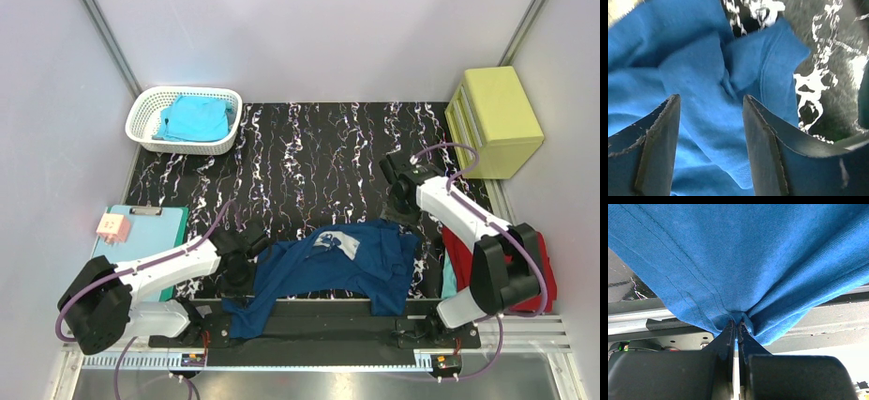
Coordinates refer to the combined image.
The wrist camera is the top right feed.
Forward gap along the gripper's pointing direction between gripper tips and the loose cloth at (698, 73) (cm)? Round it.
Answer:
Estimated 3 centimeters.
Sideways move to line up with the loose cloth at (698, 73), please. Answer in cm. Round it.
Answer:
About 1 centimeter left, I think.
